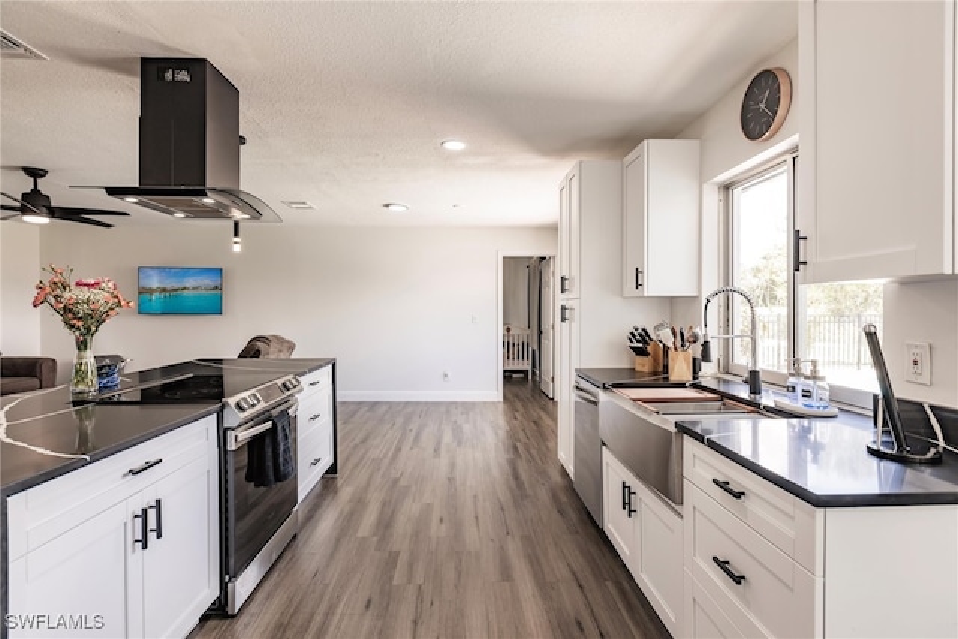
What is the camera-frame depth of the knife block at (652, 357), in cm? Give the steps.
Opposite edges: (653, 340), (653, 374)
Physical size across the view ≈ 20.6 cm
Size in pixels = 374 - 340 = 34 px
Focal length ≈ 480 px
Depth = focal length × physical size / size in pixels = 480 × 20.6 / 34 = 290.8 cm
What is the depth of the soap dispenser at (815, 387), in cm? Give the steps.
Opposite edges: (813, 358), (816, 408)
Physical size across the view ≈ 18.3 cm
Size in pixels = √((816 - 813)² + (408 - 358)²) = 50 px
Depth = focal length × physical size / size in pixels = 480 × 18.3 / 50 = 175.7 cm
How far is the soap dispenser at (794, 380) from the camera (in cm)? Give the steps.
Opposite edges: (794, 357), (795, 402)
Physical size across the view ≈ 17.4 cm
Size in pixels = √((795 - 794)² + (402 - 357)²) = 45 px
Depth = focal length × physical size / size in pixels = 480 × 17.4 / 45 = 185.6 cm
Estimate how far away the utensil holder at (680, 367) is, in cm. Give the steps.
Opposite edges: (680, 349), (680, 382)
Physical size across the view ≈ 18.3 cm
Size in pixels = 382 - 349 = 33 px
Depth = focal length × physical size / size in pixels = 480 × 18.3 / 33 = 266.2 cm
